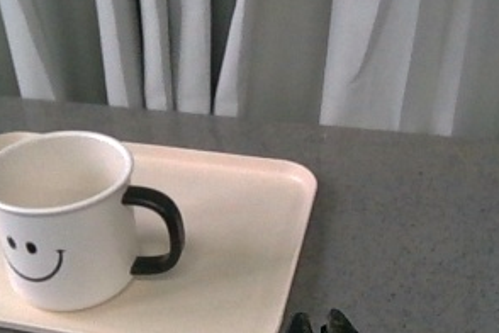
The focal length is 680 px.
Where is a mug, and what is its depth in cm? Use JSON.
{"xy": [56, 189], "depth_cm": 47.7}
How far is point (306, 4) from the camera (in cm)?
62.3
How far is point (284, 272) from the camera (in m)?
0.476
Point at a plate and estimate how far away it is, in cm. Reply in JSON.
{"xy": [213, 311], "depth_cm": 44.4}
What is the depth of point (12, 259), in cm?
41.8
